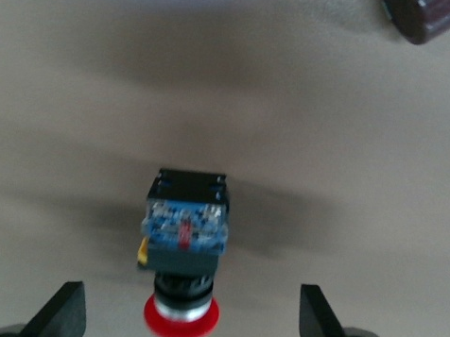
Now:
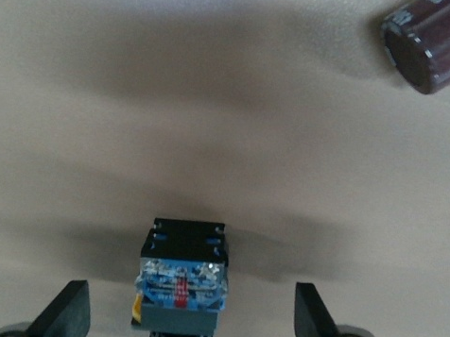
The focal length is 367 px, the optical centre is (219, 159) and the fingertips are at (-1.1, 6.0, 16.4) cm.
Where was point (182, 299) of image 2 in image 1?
[186, 241]
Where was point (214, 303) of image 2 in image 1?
[215, 246]
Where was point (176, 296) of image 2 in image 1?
[179, 238]
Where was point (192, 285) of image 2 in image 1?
[195, 227]
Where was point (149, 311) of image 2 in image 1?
[154, 253]
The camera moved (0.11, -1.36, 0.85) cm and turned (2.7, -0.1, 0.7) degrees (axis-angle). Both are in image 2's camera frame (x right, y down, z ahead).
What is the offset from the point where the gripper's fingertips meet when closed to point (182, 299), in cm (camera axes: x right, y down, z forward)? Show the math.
Same point in image 1: (186, 241)
Lens distortion: small
Without the rotation = (186, 241) rotated by (-2.7, 0.1, -0.7) degrees = (187, 260)
Parallax in y = 260 - 299 = -39 px
Pixels from centre = 260 - 159 = 101 px
Depth = (focal length × move down - pixels from centre × move ahead) / parallax = (367 × (-1.36) - 101 × 0.85) / (-39) = (-499.12 - 85.85) / (-39) = -584.97 / (-39) = 15.0 cm
Right of the camera = (x - centre x) × depth / focal length = (182 - 219) × 15.0 / 367 = -1.5 cm
Down from the camera = (y - centre y) × depth / focal length = (299 - 159) × 15.0 / 367 = 5.7 cm
Offset = (right, down, depth) - fingertips = (-1.5, 5.7, 15.0) - (-1.1, 6.0, 16.4) = (-0.4, -0.3, -1.4) cm
Is that point where the fingertips would close? yes
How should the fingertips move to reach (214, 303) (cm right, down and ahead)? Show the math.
Same point in image 1: (215, 246)
Lens distortion: small
Without the rotation = (215, 246) rotated by (-2.7, 0.1, -0.7) degrees = (217, 265)
Parallax in y = 265 - 303 = -38 px
Pixels from centre = 265 - 159 = 106 px
Depth = (focal length × move down - pixels from centre × move ahead) / parallax = (367 × (-1.36) - 106 × 0.85) / (-38) = (-499.12 - 90.1) / (-38) = -589.22 / (-38) = 15.5 cm
Right of the camera = (x - centre x) × depth / focal length = (214 - 219) × 15.5 / 367 = -0.2 cm
Down from the camera = (y - centre y) × depth / focal length = (303 - 159) × 15.5 / 367 = 6.1 cm
Offset = (right, down, depth) - fingertips = (-0.2, 6.1, 15.5) - (-1.1, 6.0, 16.4) = (0.9, 0.1, -0.9) cm
Is that point where the fingertips would close? yes
